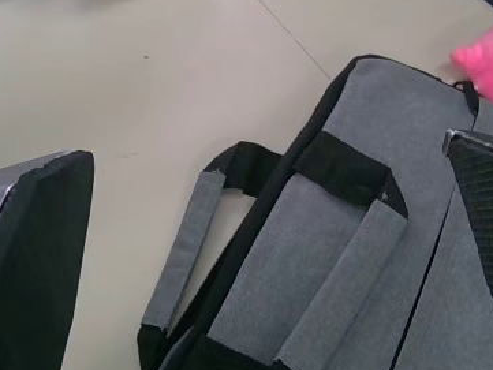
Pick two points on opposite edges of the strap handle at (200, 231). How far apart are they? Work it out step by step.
True size ≈ 13.6 cm
Endpoints: (136, 338), (254, 143)
Apparent size = √((254 − 136)² + (338 − 143)²) = 228 px
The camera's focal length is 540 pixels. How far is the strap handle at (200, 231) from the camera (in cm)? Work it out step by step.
Depth = focal length × true size / apparent size = 540 × 13.6 / 228 = 32.2 cm
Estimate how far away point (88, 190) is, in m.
0.103
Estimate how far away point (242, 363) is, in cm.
22.7
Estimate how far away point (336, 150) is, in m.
0.308
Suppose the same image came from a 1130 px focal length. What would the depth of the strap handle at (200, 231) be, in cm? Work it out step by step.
Depth = focal length × true size / apparent size = 1130 × 13.6 / 228 = 67.4 cm
